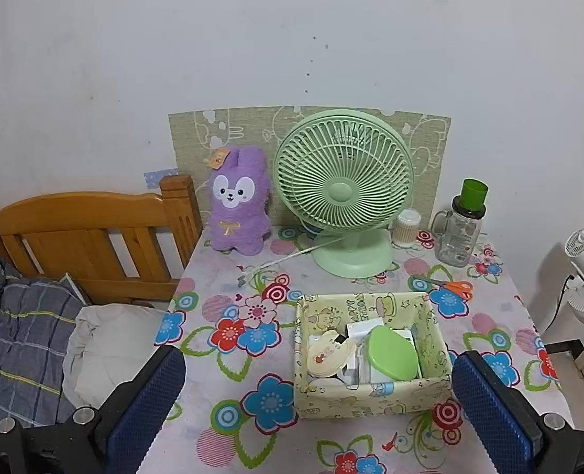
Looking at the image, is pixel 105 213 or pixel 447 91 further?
pixel 105 213

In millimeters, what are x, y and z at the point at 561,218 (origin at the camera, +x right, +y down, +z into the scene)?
(764, -66, 681)

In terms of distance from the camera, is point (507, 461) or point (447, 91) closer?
point (507, 461)

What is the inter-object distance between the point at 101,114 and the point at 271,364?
64.8 cm

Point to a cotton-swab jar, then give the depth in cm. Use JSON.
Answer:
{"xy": [407, 227], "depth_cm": 65.1}

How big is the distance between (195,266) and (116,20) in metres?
0.567

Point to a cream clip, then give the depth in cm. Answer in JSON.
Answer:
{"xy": [331, 353], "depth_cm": 43.8}

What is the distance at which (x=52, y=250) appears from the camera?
0.820m

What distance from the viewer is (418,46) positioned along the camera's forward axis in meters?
0.501

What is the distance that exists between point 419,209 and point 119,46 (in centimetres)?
77.1

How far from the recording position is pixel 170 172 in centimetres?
70.1

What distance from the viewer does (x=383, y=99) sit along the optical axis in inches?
22.70

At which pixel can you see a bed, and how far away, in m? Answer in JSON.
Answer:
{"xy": [66, 246], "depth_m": 0.805}

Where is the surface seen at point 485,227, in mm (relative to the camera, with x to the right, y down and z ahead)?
(499, -30, 729)

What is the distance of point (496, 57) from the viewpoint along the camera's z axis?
482mm

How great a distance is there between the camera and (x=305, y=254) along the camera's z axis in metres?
0.678

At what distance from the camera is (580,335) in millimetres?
1026

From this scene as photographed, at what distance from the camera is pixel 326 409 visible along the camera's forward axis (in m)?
0.358

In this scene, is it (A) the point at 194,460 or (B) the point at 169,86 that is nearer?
(A) the point at 194,460

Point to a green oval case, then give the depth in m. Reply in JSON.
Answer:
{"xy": [394, 353], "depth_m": 0.403}

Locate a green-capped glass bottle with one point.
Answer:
(462, 225)

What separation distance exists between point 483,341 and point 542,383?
0.454 ft

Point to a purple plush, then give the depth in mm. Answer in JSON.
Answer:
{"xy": [239, 199], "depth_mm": 631}
